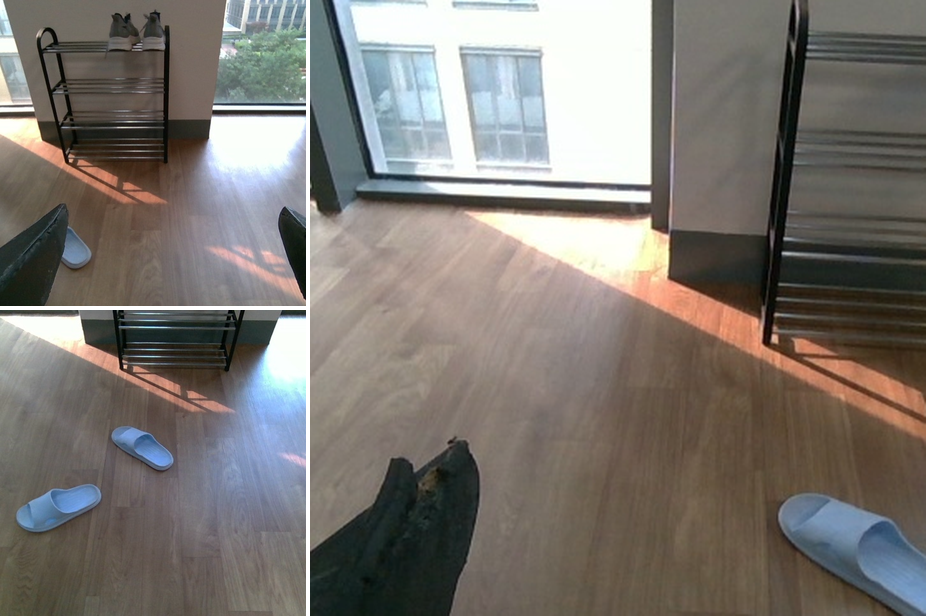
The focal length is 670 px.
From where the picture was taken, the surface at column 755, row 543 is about 0.733 m away.
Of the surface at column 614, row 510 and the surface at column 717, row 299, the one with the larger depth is the surface at column 717, row 299.
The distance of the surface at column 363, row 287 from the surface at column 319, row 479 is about 0.510 m.
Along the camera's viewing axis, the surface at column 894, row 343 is 1.040 m out.
